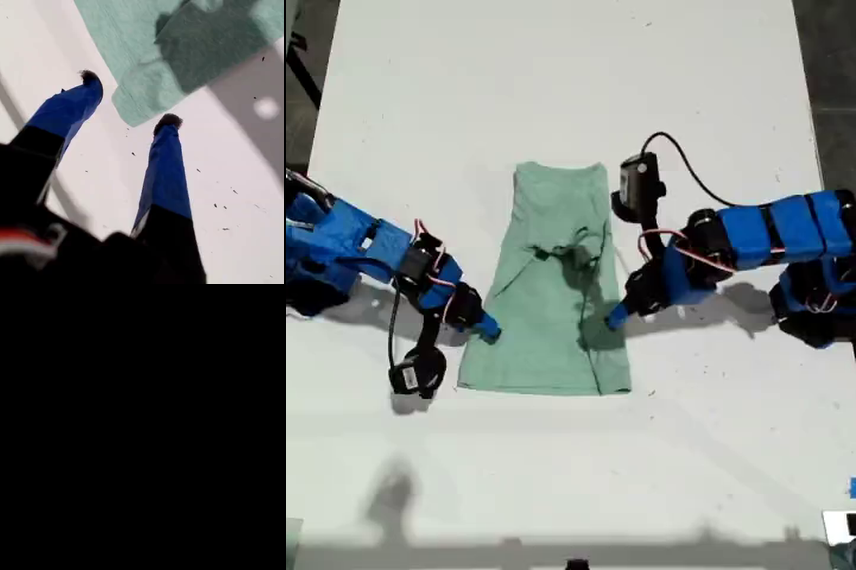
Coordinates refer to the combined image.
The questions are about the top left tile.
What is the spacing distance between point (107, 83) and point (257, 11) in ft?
0.45

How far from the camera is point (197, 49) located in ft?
0.66

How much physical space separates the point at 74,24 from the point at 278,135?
18.6 cm

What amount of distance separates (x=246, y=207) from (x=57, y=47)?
0.22m

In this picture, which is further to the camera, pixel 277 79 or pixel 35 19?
pixel 35 19

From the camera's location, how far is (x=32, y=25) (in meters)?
0.28

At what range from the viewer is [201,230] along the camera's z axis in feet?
0.93

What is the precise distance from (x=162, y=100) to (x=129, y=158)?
82mm

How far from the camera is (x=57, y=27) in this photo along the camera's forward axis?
0.864 ft

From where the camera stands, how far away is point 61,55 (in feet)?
0.91

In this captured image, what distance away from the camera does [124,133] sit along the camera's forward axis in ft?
0.92

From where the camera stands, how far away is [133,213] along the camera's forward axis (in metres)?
0.33

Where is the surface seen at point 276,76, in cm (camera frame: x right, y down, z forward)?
(8.6, -4.2, 18.2)

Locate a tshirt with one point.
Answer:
(127,35)

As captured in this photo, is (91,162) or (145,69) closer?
(145,69)

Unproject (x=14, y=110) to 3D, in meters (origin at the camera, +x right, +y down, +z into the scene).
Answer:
(-0.155, -0.038, 0.365)

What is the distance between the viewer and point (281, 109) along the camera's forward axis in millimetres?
189
